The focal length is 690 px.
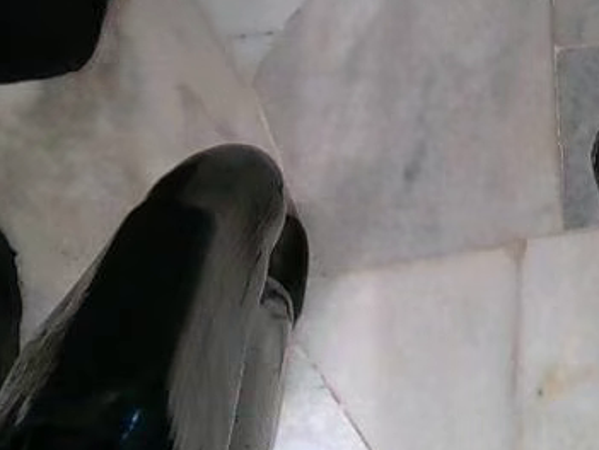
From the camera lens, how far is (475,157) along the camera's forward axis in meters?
0.626

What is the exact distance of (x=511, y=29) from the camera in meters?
0.617

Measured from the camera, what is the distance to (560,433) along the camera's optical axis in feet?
2.109

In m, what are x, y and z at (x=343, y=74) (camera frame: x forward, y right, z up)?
(0.630, 0.041, 0.141)

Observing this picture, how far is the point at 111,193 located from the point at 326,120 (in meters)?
0.212

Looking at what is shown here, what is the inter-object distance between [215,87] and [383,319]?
265 millimetres

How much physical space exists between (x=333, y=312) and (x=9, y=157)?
0.336 meters

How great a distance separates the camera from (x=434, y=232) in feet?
2.079

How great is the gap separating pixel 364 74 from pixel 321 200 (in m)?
0.123

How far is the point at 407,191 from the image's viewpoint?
0.633 m

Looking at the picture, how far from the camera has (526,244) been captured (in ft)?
2.062

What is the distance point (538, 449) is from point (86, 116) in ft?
1.708

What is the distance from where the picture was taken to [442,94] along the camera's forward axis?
624mm

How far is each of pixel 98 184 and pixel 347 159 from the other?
233mm

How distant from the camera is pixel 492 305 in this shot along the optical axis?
25.03 inches

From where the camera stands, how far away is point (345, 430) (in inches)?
25.82

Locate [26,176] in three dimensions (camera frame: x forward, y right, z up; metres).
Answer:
(0.659, -0.255, 0.047)

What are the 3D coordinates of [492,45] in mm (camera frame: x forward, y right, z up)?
(619, 178, 167)
